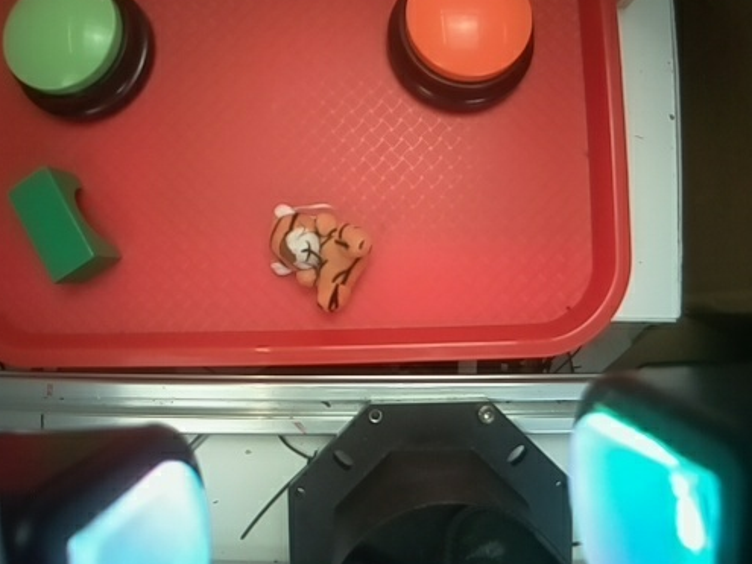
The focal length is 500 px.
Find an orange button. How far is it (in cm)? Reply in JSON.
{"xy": [461, 17], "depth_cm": 26.4}
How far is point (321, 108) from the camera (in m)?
0.30
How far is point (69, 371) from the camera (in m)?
0.29
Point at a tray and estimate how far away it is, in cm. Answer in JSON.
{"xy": [293, 338], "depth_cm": 28.8}
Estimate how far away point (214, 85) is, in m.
0.30
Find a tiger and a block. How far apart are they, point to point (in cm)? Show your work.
Tiger: pixel (321, 257), depth: about 26.7 cm
Block: pixel (64, 224), depth: about 26.4 cm
Offset across the image: about 14.2 cm
Depth offset = 26.7 - 26.4 = 0.3 cm
Distance = sqrt(offset across the image^2 + depth offset^2) = sqrt(14.2^2 + 0.3^2) = 14.2 cm
